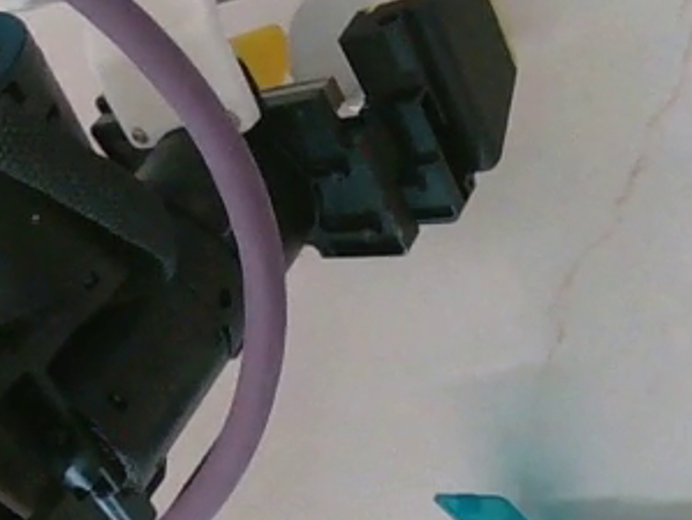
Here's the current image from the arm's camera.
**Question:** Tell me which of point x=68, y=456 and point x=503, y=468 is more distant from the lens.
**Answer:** Point x=503, y=468 is farther.

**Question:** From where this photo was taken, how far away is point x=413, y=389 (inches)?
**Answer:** Close to 15.5 inches.

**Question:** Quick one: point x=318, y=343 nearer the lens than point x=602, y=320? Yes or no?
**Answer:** No

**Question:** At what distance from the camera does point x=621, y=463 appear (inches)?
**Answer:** Maybe 13.5 inches.

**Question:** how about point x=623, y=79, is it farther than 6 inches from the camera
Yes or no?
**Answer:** Yes

